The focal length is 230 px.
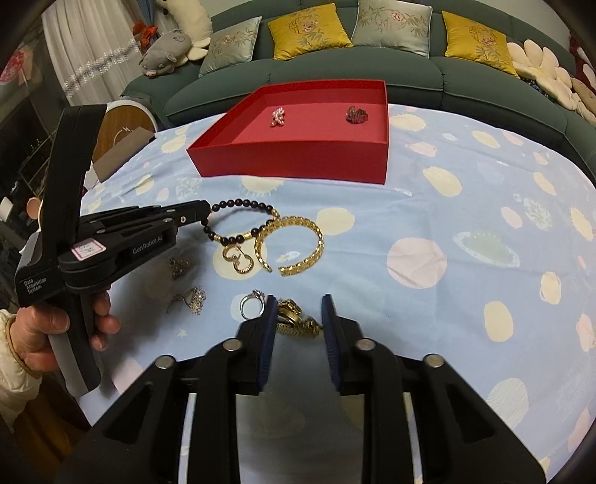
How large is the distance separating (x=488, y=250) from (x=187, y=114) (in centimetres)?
134.8

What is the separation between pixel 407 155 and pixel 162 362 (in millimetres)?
290

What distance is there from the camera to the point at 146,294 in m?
0.194

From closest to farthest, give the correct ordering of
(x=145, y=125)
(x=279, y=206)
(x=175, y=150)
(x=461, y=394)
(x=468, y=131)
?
(x=461, y=394) → (x=279, y=206) → (x=468, y=131) → (x=175, y=150) → (x=145, y=125)

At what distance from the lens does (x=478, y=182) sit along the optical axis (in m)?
0.195

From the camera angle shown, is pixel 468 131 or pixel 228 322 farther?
pixel 468 131

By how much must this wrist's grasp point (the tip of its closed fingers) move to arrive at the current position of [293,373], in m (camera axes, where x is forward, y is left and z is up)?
(0.003, 0.004, -0.051)

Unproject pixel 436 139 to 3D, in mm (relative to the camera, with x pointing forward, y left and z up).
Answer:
(252, -190, 140)

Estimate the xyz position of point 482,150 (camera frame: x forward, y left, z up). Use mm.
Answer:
(227, -261, 129)

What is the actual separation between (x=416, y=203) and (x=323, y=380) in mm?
171

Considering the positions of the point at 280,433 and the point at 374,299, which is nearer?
the point at 280,433

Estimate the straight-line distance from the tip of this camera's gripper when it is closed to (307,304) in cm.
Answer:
3.4

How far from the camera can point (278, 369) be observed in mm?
136

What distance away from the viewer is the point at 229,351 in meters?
0.072

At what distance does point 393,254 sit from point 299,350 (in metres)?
0.101

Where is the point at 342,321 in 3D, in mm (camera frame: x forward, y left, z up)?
(93, -19, -35)

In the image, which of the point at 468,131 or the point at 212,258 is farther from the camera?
the point at 468,131

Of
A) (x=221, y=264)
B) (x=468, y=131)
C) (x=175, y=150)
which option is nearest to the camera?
(x=221, y=264)

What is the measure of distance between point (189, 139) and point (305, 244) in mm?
377

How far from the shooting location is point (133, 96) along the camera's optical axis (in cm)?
92.7

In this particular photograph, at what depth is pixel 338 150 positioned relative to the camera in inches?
7.94

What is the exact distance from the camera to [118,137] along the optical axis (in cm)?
84.6

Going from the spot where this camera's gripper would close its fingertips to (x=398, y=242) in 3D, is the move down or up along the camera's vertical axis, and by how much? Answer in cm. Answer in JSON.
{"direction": "up", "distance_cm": 3.6}

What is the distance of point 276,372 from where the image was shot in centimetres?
13.5

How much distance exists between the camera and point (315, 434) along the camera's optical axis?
10.4cm

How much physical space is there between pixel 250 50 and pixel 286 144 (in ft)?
4.274

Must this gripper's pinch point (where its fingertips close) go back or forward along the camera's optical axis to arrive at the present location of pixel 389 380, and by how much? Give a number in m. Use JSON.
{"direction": "back", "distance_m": 0.072}
